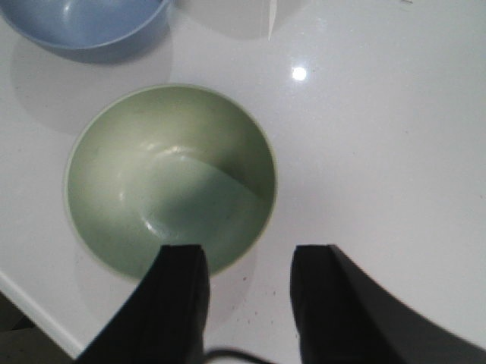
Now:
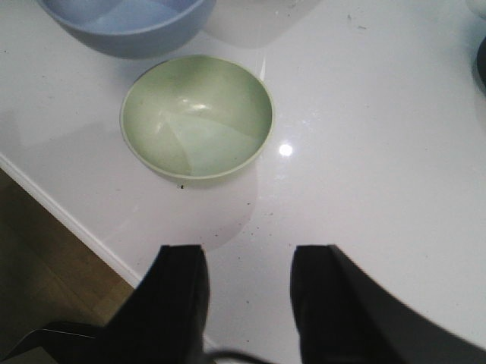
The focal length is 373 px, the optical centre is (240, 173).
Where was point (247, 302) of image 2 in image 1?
out of view
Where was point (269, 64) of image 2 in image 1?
[276, 63]
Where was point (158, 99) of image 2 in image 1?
[119, 143]
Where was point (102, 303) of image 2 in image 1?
hidden
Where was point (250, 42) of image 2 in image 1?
[250, 28]
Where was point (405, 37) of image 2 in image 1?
[465, 14]
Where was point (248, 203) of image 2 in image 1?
[244, 277]
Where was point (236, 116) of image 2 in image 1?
[228, 158]
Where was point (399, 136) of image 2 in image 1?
[447, 173]
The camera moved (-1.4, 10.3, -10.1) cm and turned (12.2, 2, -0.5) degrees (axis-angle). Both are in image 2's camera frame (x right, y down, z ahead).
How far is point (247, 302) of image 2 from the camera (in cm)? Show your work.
Same point in image 1: out of view, so can't triangulate
Depth ~ 31.0 cm
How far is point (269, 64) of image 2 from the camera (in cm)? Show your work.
Same point in image 1: (276, 63)
Lens distortion: small
Corrected for the turn = (276, 63) rotated by (-12.2, -2, 0.5) degrees = (262, 146)
Shift in y = 146 - 64 = 82 px
Pixels from centre = 146 - 173 = -27 px
Depth = (focal length * move down - pixels from centre * move ahead) / shift = (373 * 10.3 - (-27) * (-10.1)) / 82 = (3841.9 - 272.7) / 82 = 3569.2 / 82 = 43.5 cm
